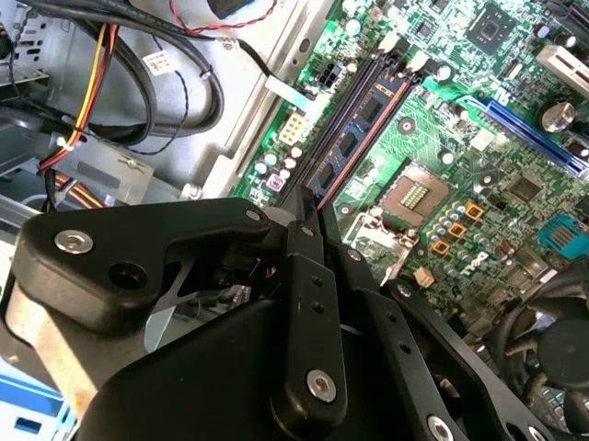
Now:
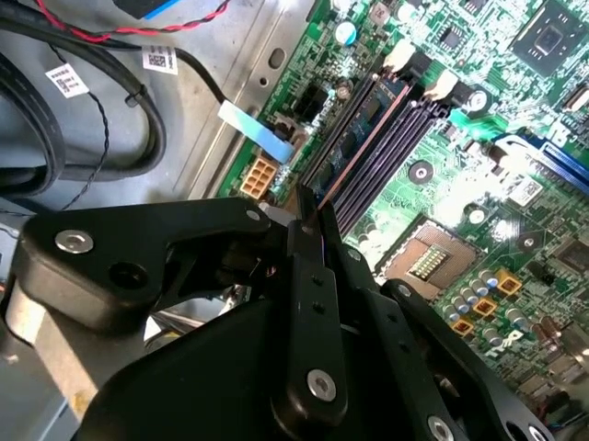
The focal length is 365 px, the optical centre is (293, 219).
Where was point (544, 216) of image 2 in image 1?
[497, 158]
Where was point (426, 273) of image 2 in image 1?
[413, 204]
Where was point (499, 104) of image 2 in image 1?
[459, 75]
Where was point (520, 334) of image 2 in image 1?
[486, 255]
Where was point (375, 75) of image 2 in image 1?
[373, 55]
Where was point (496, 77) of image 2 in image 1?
[456, 56]
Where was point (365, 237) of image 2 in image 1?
[367, 175]
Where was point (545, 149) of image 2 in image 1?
[492, 106]
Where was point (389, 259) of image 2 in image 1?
[385, 193]
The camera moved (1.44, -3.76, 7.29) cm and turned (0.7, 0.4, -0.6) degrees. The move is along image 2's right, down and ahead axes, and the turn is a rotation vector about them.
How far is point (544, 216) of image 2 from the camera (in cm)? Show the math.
Match in image 1: (497, 158)
Lens distortion: small
With the camera's turn undone = (497, 158) rotated by (-0.7, -0.4, 0.6) degrees = (494, 165)
Shift in y = 165 - 216 = -51 px
Pixels from centre = 165 - 219 = -54 px
Depth = (focal length × move down - pixels from centre × move ahead) / shift = (365 × (-3.76) - (-54) × 7.29) / (-51) = (-1372.4 - (-393.66)) / (-51) = -978.74 / (-51) = 19.2 cm
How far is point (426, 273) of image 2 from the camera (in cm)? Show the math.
Match in image 1: (413, 204)
Lens distortion: small
With the camera's turn undone = (413, 204) rotated by (-0.7, -0.4, 0.6) degrees = (410, 210)
Shift in y = 210 - 273 = -63 px
Pixels from centre = 210 - 219 = -9 px
Depth = (focal length × move down - pixels from centre × move ahead) / shift = (365 × (-3.76) - (-9) × 7.29) / (-63) = (-1372.4 - (-65.61)) / (-63) = -1306.79 / (-63) = 20.7 cm
